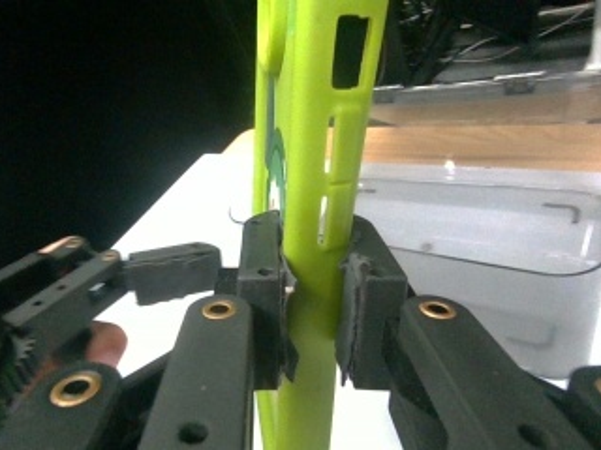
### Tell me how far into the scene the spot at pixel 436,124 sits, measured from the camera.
That's 37.1 cm.

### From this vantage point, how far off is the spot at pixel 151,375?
I'd say 6.4 cm.

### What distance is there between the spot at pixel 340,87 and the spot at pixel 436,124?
Roughly 32.3 cm.

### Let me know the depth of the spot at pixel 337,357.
Somewhere near 9.2 cm.

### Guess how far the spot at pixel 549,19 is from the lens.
164.8 cm, roughly.

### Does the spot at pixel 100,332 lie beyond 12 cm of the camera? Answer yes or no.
Yes.

